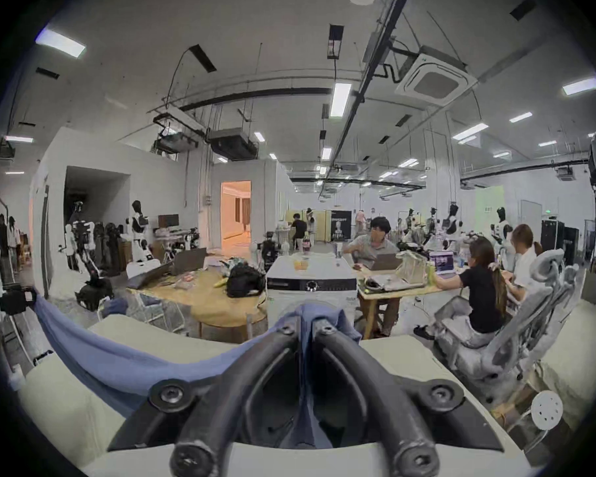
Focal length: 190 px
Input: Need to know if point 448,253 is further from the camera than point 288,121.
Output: Nope
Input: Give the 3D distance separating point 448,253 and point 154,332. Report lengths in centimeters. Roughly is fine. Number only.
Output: 230
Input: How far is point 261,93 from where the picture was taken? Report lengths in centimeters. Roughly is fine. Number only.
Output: 289
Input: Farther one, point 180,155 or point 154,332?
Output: point 180,155
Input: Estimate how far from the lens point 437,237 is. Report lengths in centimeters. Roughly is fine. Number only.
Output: 393
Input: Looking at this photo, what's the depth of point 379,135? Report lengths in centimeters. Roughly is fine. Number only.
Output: 715
